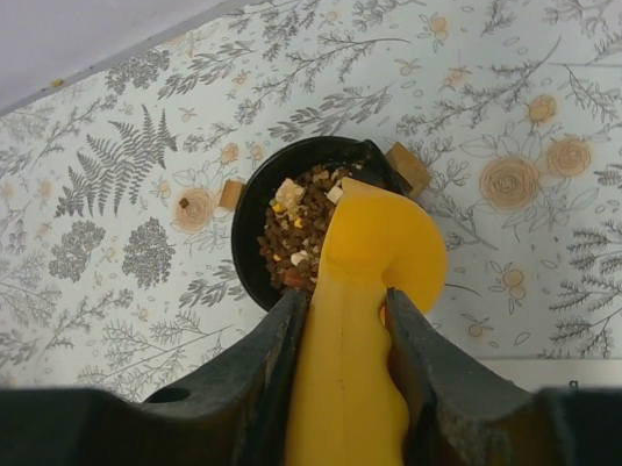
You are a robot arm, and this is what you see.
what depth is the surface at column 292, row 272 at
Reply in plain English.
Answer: From the look of it, the surface at column 292, row 272 is 0.350 meters from the camera.
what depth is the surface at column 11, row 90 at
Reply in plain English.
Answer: From the look of it, the surface at column 11, row 90 is 0.585 meters from the camera.
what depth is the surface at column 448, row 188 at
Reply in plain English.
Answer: From the look of it, the surface at column 448, row 188 is 0.353 meters from the camera.
